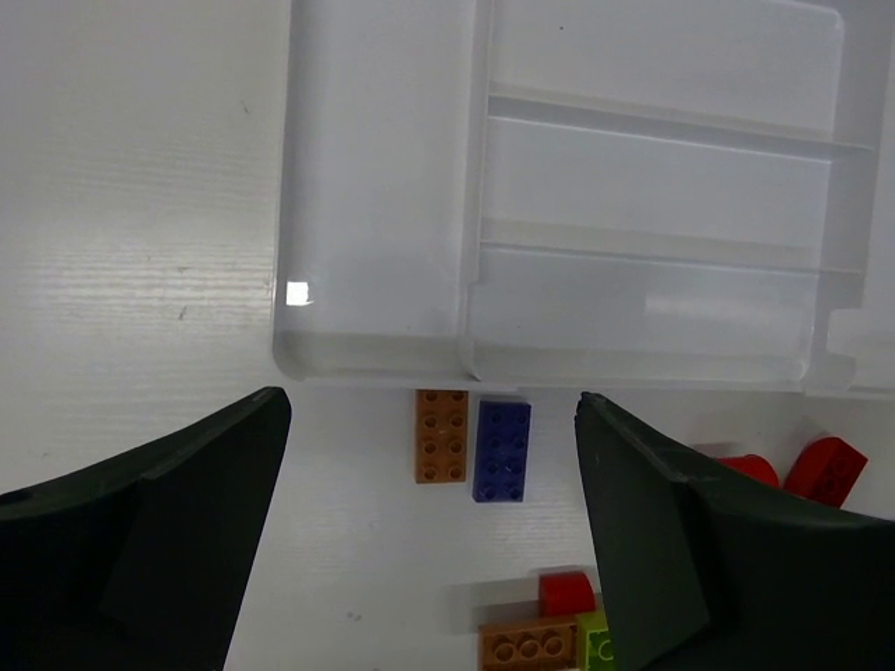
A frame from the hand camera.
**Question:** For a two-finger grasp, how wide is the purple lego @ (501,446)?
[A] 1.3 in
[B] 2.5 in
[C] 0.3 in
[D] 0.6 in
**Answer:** A

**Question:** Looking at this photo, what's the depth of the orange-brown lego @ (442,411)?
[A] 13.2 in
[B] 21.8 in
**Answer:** A

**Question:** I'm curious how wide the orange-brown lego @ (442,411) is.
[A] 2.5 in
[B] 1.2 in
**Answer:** B

